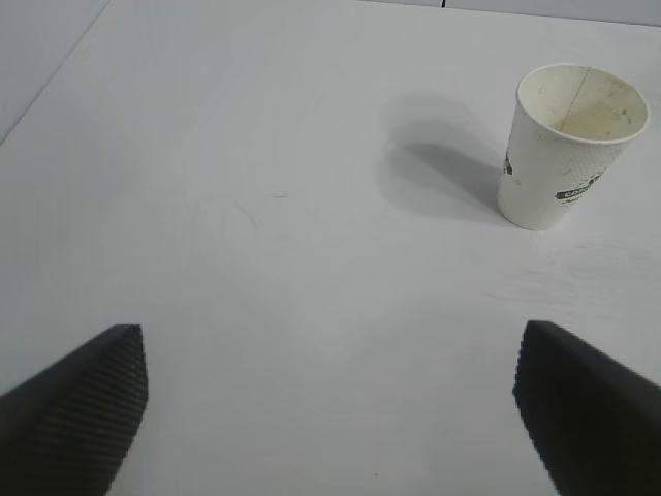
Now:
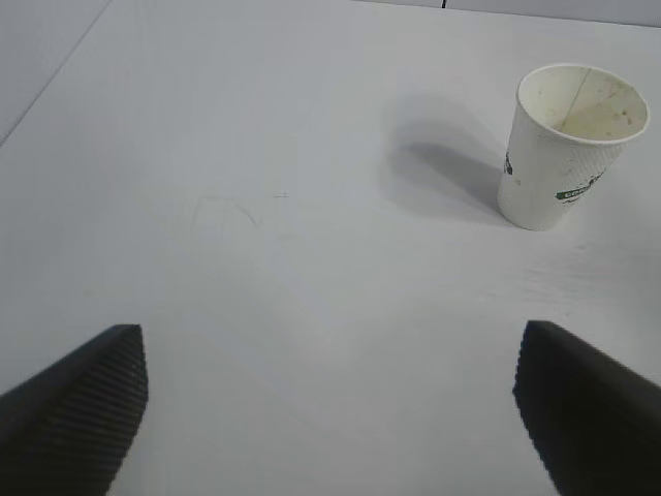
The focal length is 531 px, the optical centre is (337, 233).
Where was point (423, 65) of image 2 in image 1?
[424, 65]
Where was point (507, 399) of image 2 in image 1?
[507, 399]
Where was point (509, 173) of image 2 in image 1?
[509, 173]
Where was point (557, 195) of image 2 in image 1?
[556, 195]
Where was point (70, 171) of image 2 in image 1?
[70, 171]
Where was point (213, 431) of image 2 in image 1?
[212, 431]
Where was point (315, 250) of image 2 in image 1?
[315, 250]
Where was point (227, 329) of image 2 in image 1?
[227, 329]
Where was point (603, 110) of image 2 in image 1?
[603, 109]
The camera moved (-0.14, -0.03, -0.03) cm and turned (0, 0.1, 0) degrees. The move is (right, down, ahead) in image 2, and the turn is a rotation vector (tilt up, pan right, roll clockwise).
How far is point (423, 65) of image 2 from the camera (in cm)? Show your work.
Match in image 1: (424, 65)
Lens distortion: small
With the camera's turn undone = (424, 65) rotated by (0, -0.1, 0) degrees = (423, 65)
Disparity in x = 423 − 423 = 0 px, too small to triangulate
Depth by eye ≈ 59.6 cm
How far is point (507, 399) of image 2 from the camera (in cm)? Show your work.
Match in image 1: (507, 399)
Lens distortion: small
With the camera's turn undone = (507, 399) rotated by (0, -0.1, 0) degrees = (506, 399)
Disparity in x = 506 − 507 = -1 px, too small to triangulate
Depth by eye ≈ 35.1 cm
